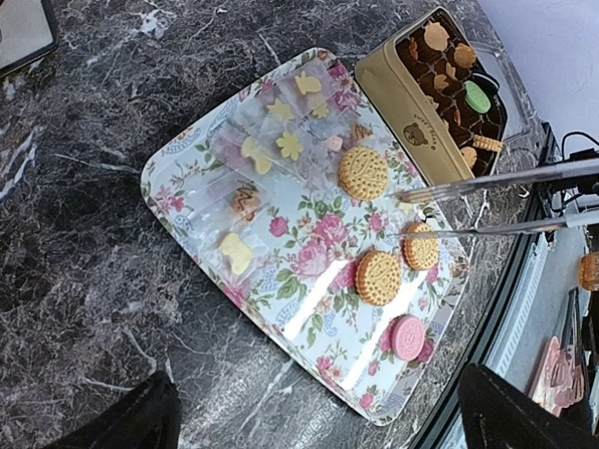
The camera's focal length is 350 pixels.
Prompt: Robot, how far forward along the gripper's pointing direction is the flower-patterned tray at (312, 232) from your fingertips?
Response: 174 mm.

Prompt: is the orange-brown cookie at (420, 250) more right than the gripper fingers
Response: Yes.

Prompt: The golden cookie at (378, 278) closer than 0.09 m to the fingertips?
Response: No.

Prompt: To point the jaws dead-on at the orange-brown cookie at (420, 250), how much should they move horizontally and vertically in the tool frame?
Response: 100 mm right and 80 mm down.

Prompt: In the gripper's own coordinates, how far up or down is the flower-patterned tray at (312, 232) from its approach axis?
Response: 37 mm down.

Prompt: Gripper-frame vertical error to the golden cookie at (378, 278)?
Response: 81 mm down.

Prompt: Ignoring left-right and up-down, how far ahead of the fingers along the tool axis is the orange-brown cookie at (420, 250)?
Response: 216 mm.

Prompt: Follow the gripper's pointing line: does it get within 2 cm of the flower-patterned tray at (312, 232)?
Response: No.

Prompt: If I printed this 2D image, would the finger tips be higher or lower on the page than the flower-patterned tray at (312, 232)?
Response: Lower.

